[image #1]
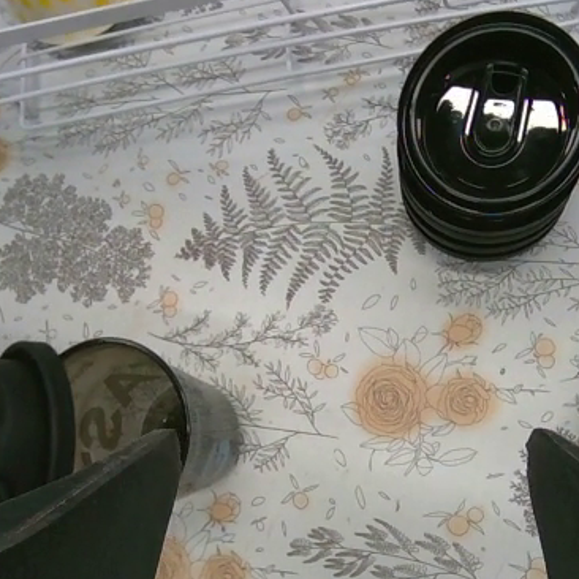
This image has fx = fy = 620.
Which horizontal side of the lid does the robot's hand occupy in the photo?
Left.
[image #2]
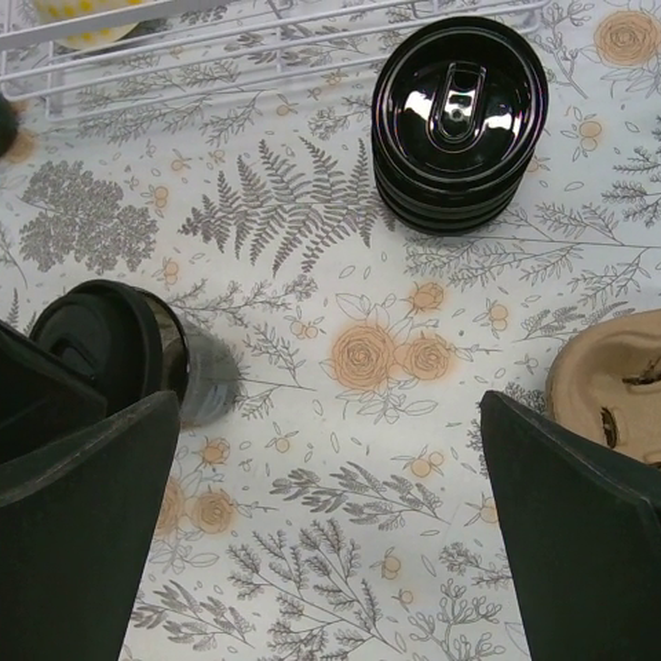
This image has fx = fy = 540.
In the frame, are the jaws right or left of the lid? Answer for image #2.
Left.
